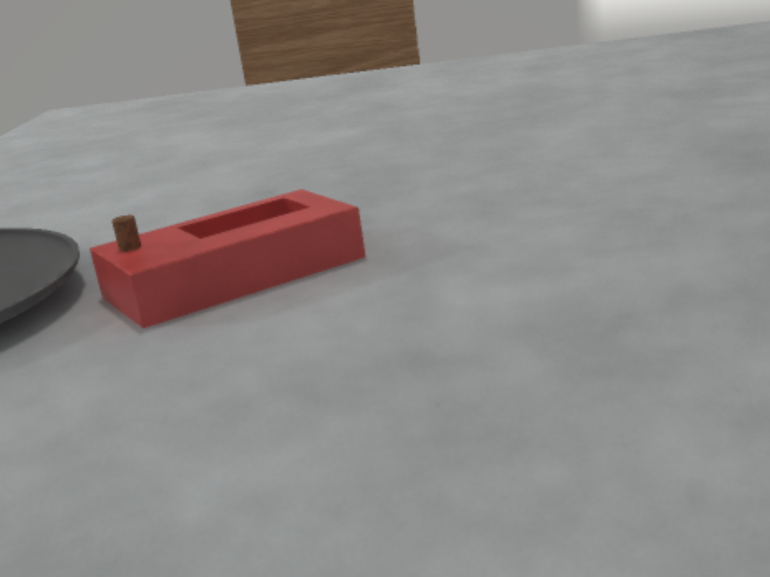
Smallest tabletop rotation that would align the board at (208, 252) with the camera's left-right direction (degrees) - 32 degrees
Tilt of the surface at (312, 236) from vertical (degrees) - 0 degrees
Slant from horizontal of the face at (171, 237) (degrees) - 1 degree
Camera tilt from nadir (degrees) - 70 degrees
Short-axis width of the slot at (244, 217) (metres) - 0.021 meters
